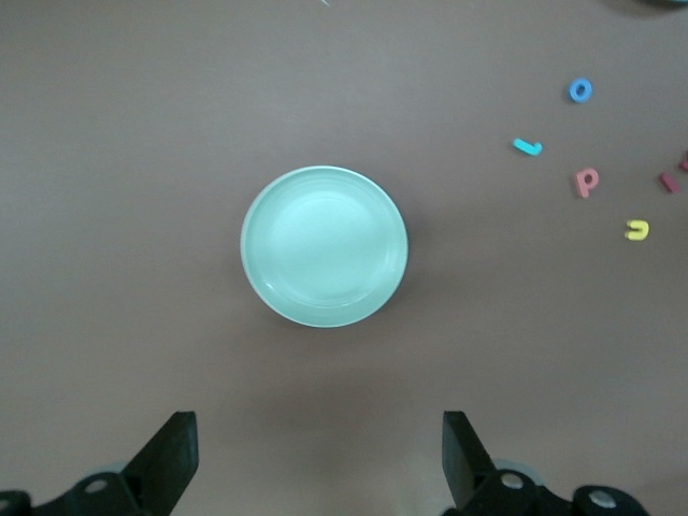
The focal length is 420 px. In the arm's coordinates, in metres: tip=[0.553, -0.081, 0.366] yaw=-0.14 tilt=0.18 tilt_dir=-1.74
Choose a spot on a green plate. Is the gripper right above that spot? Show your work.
Green plate: pixel (324, 231)
Spot straight below the gripper: (340, 235)
Offset right in the picture ≈ -0.020 m
Offset up in the picture ≈ 0.006 m
Picture right, in the arm's axes = (cos(yaw), sin(yaw)) = (cos(-0.14), sin(-0.14)) = (0.990, -0.140)
Picture up, in the arm's axes = (-sin(yaw), cos(yaw)) = (0.140, 0.990)
Move = offset right × picture right + offset up × picture up = -0.020 × (0.990, -0.140) + 0.006 × (0.140, 0.990) = (-0.019, 0.009) m
Target = tip + move = (0.553, -0.081) + (-0.019, 0.009) = (0.534, -0.072) m
Length of the move = √((-0.019)² + 0.009²) = 0.021 m
Lined up (within 0.02 m)? 0.021 ≥ 0.02, so no
